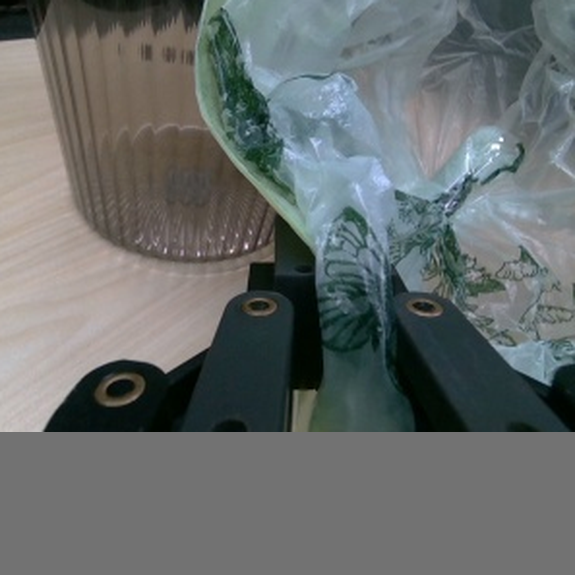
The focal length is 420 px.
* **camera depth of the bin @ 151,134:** 8 inches
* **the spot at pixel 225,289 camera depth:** 10 inches
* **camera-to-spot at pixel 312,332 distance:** 3 inches
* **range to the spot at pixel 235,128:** 4 inches
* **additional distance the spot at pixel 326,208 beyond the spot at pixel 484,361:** 1 inch
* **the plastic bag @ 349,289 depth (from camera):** 3 inches
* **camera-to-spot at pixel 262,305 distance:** 3 inches
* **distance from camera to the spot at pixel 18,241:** 10 inches
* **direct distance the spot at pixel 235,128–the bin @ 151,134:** 4 inches
